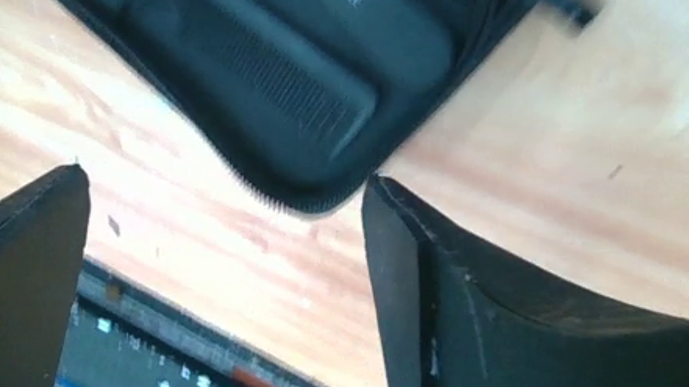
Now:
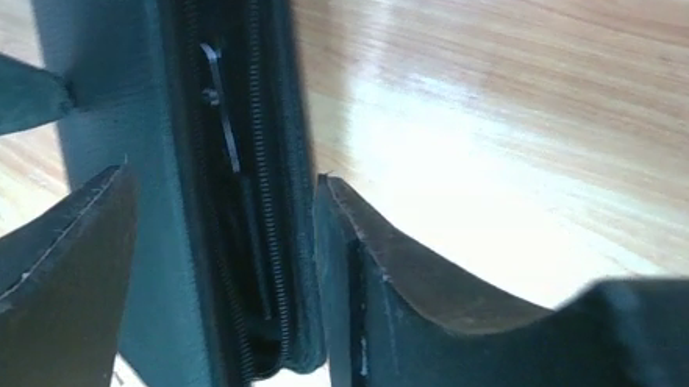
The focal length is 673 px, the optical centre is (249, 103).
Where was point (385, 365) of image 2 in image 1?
on the gripper
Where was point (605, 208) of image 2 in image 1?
out of view
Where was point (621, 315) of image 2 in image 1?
on the gripper
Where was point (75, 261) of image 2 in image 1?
on the gripper
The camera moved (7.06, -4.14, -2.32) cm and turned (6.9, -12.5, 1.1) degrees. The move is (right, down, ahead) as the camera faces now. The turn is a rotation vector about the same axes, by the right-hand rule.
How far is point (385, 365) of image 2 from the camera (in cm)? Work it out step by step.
Same point in image 1: it moves with the camera, so can't triangulate
Depth by eye ≈ 7.3 cm
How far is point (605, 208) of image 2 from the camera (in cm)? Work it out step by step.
Same point in image 1: out of view, so can't triangulate
Depth by eye ≈ 16.0 cm
